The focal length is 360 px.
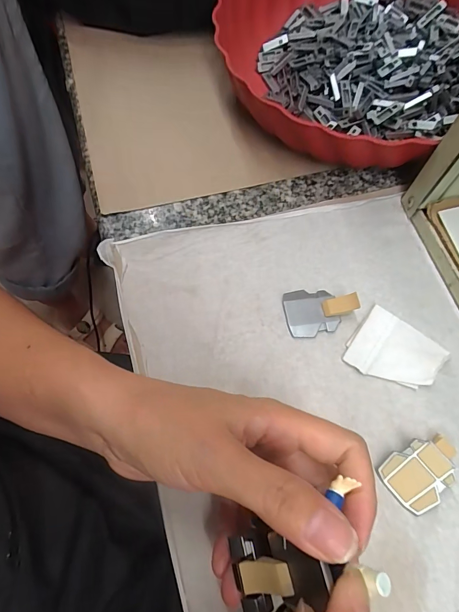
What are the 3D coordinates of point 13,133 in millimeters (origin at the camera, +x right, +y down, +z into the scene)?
(-248, -193, 422)

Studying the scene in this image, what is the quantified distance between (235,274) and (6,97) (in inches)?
13.05

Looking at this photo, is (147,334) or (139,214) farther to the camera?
(139,214)

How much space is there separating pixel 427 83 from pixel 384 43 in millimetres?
61

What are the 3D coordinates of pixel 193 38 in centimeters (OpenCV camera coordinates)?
(-3.7, -26.3, 38.1)

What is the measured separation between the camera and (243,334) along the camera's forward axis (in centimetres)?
24.6

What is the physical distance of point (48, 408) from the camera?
16.9cm

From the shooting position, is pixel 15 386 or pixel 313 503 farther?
pixel 15 386

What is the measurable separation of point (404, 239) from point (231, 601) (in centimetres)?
26.3

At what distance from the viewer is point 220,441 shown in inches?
5.11

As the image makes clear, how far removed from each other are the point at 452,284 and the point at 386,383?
0.297 ft

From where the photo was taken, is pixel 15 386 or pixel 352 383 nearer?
pixel 15 386

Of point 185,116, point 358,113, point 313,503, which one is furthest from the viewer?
point 185,116

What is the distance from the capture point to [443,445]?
20.9 cm

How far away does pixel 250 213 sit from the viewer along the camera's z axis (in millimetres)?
288

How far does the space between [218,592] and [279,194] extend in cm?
27.4

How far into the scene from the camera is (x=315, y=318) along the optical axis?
0.815ft

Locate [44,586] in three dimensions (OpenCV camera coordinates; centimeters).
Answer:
(-12.1, 18.2, 21.2)

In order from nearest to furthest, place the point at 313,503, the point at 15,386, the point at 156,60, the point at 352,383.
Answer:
the point at 313,503
the point at 15,386
the point at 352,383
the point at 156,60

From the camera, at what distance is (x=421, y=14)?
1.163 feet

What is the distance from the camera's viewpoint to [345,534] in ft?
0.36

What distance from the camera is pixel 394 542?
0.633ft

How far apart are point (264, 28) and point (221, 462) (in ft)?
1.24
